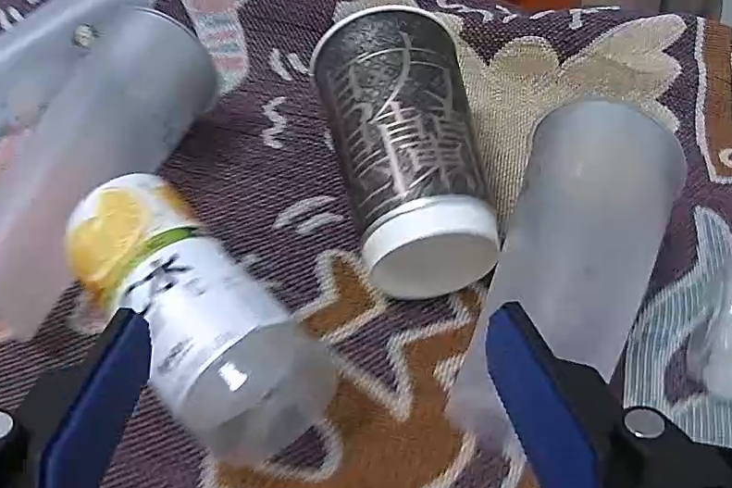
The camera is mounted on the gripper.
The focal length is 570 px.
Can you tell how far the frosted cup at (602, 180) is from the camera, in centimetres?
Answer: 22.8 centimetres.
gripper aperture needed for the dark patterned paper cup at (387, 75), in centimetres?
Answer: 6.4 centimetres.
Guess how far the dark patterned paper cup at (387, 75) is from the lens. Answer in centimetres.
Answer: 27.5 centimetres.
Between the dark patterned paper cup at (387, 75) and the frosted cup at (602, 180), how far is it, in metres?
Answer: 0.114 metres.
